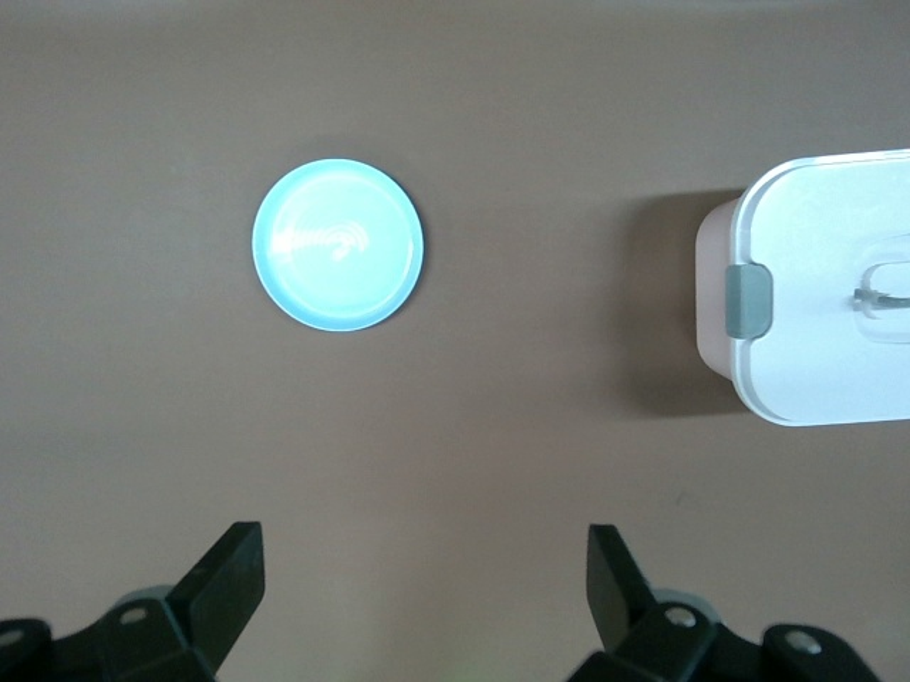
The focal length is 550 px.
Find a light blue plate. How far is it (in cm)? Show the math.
Position in the image: (336, 230)
Opposite edges: (338, 159), (338, 330)
Size in pixels = 330 - 159 = 171 px
Actual size: about 18.5 cm
Depth = focal length * actual size / size in pixels = 550 * 18.5 / 171 = 59.5 cm
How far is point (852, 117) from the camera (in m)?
0.61
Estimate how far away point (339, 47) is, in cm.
58.6
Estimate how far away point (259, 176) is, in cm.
60.3
